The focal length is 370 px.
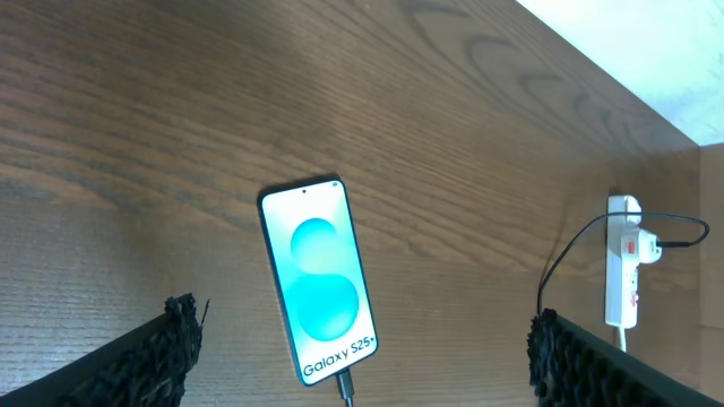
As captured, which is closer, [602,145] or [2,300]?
[2,300]

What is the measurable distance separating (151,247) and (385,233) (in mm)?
191

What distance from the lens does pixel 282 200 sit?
283mm

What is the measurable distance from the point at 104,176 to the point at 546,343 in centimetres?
25.5

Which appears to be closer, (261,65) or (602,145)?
(261,65)

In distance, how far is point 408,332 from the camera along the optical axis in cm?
35.5

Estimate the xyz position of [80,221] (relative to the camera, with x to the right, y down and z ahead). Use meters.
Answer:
(-0.173, 0.010, 0.221)

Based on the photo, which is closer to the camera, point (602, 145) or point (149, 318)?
point (149, 318)

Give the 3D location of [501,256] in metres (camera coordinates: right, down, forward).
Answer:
(0.163, 0.062, 0.437)

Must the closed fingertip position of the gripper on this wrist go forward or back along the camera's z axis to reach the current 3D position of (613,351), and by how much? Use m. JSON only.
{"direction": "back", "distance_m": 0.022}

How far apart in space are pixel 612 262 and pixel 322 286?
49.8 cm

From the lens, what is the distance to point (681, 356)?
2.388 feet

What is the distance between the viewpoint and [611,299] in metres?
0.56

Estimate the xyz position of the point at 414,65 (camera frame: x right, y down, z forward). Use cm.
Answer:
(5.1, -14.3, 37.6)

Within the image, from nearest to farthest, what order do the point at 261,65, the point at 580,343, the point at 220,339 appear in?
the point at 580,343
the point at 220,339
the point at 261,65

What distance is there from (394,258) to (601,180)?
432 millimetres

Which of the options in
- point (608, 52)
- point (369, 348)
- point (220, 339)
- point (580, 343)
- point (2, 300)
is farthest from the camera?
point (608, 52)

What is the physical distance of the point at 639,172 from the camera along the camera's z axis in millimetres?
669

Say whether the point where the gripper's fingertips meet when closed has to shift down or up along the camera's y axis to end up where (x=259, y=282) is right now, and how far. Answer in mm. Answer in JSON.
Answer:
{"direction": "down", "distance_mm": 25}

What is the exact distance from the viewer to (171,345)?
0.295ft

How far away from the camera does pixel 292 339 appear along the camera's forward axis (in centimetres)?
28.4

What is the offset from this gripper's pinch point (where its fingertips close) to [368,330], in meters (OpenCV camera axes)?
(0.004, 0.076, 0.223)

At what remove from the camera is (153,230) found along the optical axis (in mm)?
242

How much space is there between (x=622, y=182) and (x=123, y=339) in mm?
744

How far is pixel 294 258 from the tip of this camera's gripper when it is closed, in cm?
19.9

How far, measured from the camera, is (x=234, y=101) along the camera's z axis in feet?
0.90

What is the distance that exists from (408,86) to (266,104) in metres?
0.15
